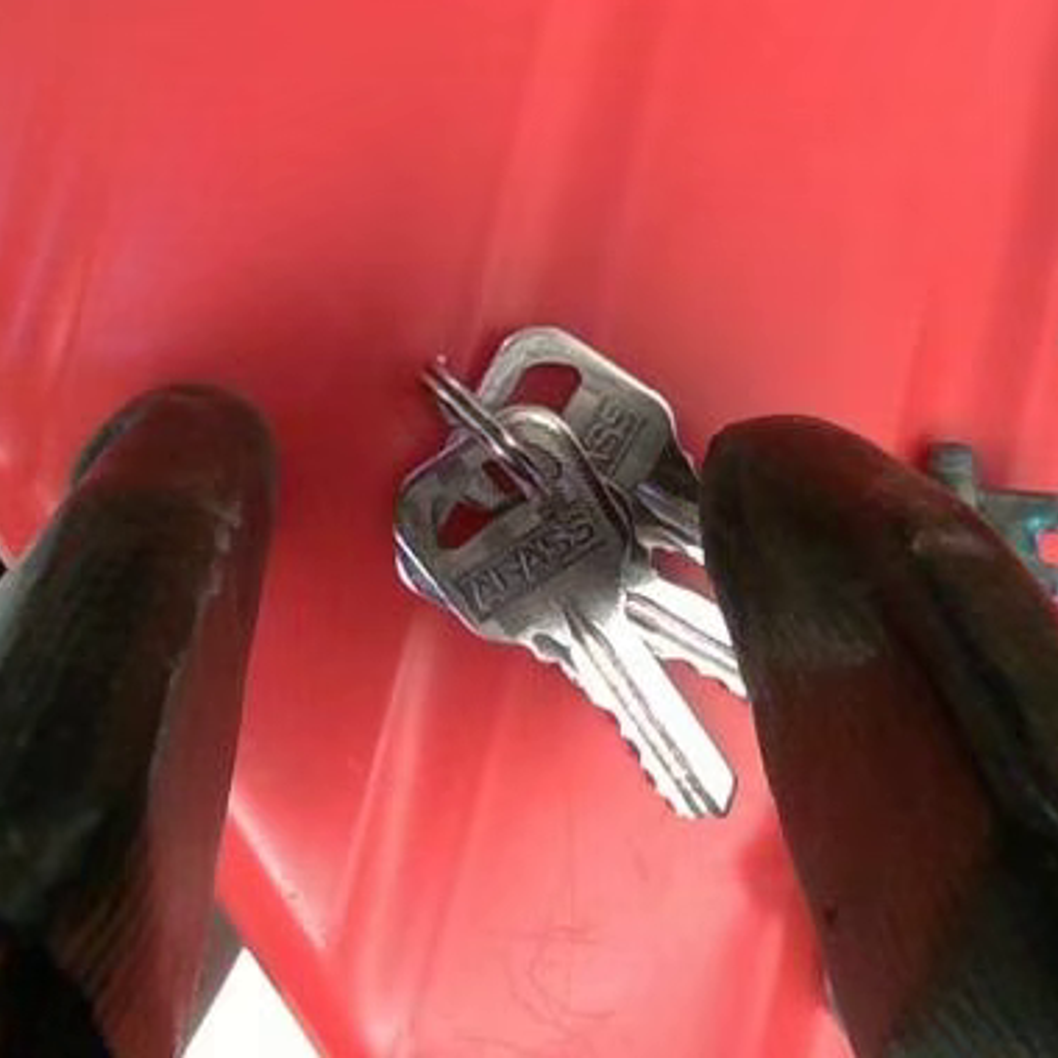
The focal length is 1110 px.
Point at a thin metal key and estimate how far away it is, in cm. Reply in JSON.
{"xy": [538, 572], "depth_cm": 11.3}
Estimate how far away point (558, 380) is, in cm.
11.7
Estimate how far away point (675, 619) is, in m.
0.112
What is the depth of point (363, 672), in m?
0.112
